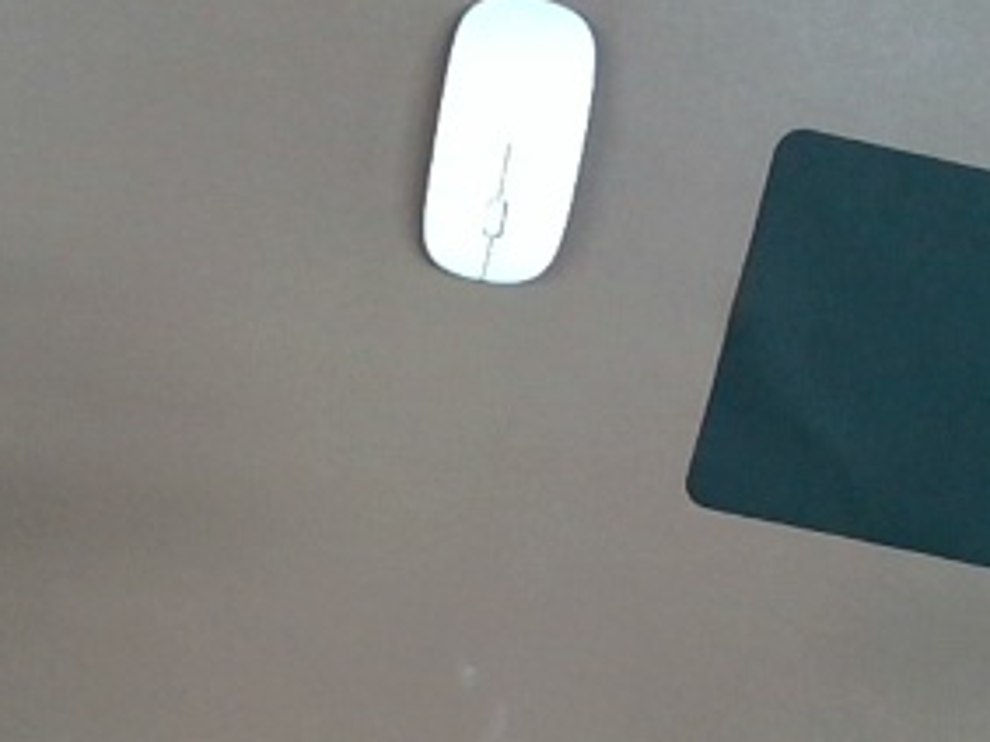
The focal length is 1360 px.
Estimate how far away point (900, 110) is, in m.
0.545
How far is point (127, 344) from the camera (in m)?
0.573
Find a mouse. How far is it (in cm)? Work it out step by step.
Location: (526, 54)
Edge pixels: (440, 128), (581, 151)
Size in pixels = sqrt((581 - 440)^2 + (151 - 128)^2) = 143 px
Actual size ≈ 5.7 cm
Depth = focal length * actual size / size in pixels = 1360 * 5.7 / 143 = 54.2 cm
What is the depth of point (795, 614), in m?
0.592
